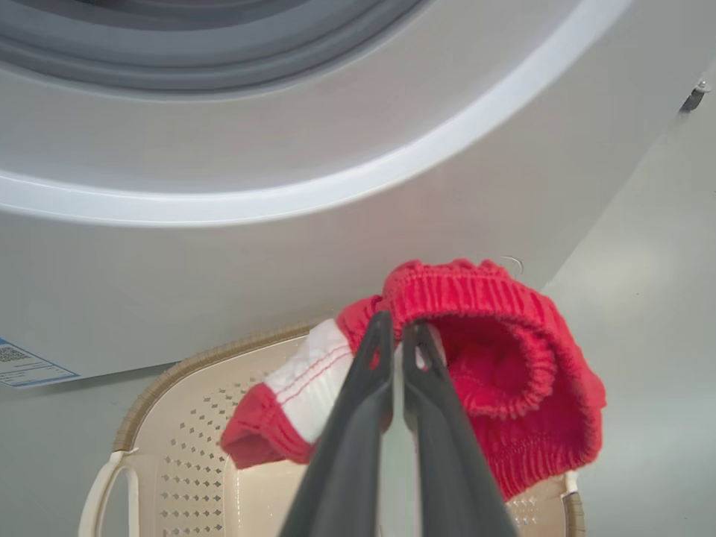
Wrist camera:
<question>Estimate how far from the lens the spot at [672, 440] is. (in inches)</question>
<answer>Around 13.7 inches.</answer>
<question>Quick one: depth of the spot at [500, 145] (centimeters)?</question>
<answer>Somewhere near 21.0 centimeters.</answer>
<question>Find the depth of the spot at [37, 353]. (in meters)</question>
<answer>It's roughly 0.345 meters from the lens.</answer>
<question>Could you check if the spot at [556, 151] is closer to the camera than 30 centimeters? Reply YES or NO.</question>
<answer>YES</answer>
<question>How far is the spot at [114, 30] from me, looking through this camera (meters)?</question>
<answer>The camera is 0.172 meters from the spot at [114, 30].</answer>
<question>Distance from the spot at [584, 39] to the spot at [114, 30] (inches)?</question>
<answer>Best guess: 8.8 inches.</answer>
